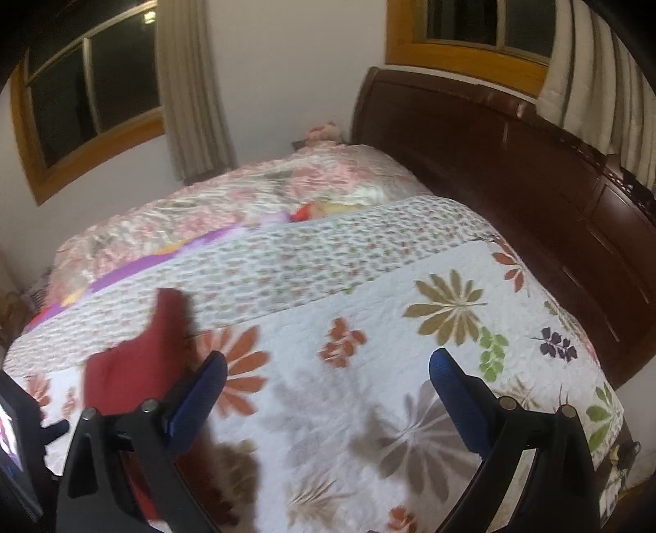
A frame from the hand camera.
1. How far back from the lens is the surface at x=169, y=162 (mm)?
About 1385 mm
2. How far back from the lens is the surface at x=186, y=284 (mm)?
About 380 mm
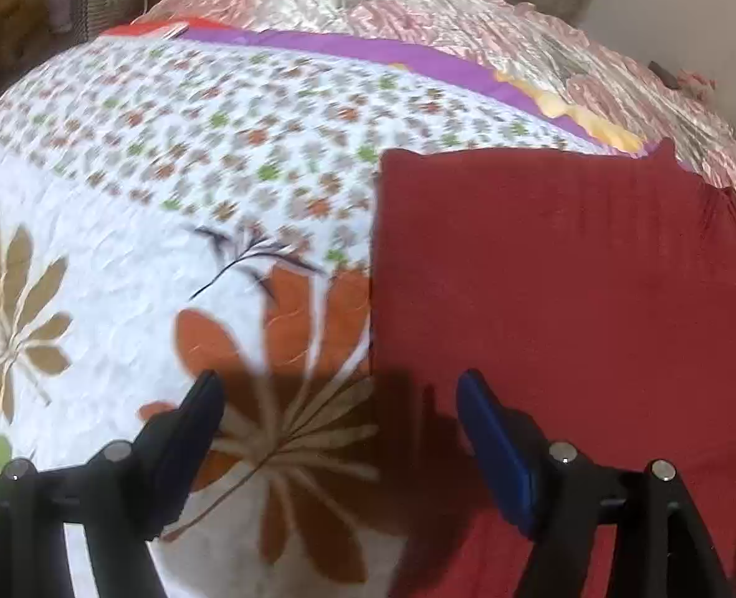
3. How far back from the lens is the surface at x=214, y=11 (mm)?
About 549 mm
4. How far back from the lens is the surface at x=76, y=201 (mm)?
About 173 mm
